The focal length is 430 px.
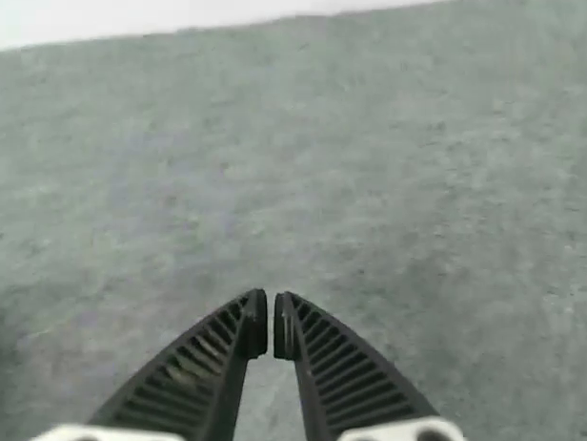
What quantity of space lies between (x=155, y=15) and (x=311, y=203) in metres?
0.227

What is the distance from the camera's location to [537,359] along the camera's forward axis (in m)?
0.236

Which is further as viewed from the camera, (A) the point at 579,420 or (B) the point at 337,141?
(B) the point at 337,141

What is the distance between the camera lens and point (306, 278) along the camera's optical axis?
26.3 cm

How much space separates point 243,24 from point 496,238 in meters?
0.282

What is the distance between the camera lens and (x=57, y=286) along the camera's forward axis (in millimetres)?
266

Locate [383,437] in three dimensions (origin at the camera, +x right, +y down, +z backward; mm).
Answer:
(16, 37, -74)

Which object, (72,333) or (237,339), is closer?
(237,339)

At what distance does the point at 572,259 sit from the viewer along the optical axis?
0.871 feet

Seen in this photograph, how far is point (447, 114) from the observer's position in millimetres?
330

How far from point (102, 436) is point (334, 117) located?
0.948ft

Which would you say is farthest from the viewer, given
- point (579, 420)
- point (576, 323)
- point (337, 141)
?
point (337, 141)

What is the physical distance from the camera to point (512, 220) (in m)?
0.280

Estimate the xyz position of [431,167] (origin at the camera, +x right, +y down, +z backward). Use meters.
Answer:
(0.098, -0.038, -0.304)

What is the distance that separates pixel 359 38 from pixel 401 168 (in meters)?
0.142

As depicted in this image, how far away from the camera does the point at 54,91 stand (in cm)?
35.2

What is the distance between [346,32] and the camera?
380 millimetres

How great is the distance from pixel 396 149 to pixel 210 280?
0.162 meters

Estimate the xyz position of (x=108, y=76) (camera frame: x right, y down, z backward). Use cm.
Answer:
(-15.2, -11.7, -35.9)

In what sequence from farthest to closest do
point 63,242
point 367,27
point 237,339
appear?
point 367,27, point 63,242, point 237,339

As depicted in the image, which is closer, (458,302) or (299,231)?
(458,302)

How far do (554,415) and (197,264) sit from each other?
8.50 inches

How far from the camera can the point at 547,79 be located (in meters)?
0.346
